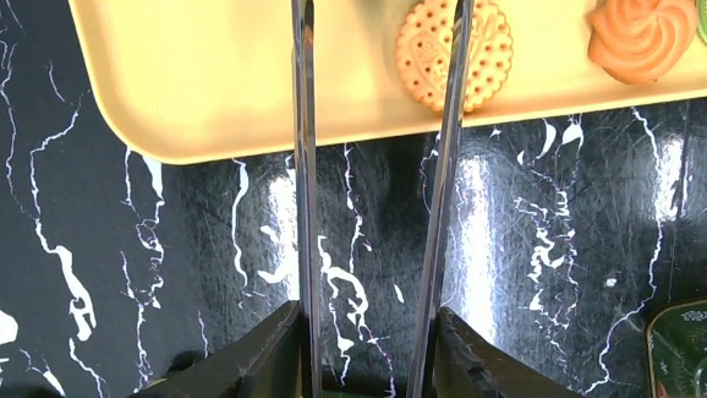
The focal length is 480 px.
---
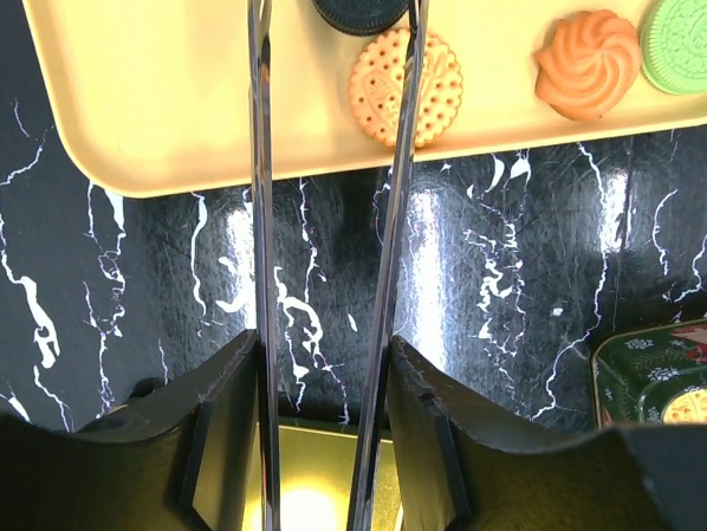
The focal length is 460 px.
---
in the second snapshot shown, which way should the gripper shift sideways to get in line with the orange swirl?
right

